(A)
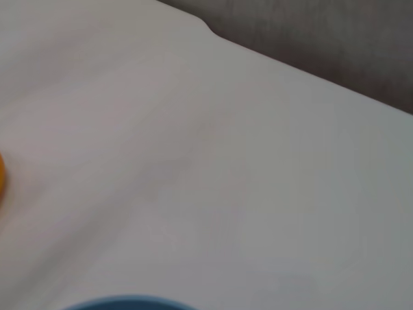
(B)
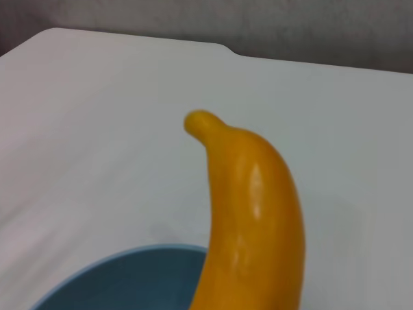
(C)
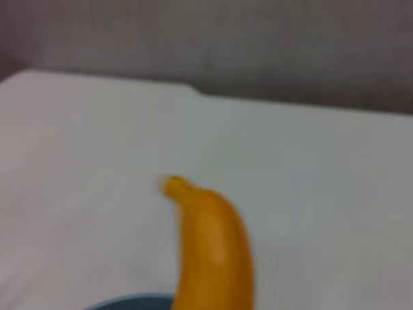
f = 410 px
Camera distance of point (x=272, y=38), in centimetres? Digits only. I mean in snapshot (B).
55.5

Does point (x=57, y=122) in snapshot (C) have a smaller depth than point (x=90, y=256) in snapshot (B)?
No

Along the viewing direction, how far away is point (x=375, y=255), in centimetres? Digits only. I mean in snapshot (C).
32.6

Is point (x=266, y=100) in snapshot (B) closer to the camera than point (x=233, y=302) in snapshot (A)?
No

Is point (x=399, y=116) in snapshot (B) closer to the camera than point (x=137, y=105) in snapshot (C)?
Yes

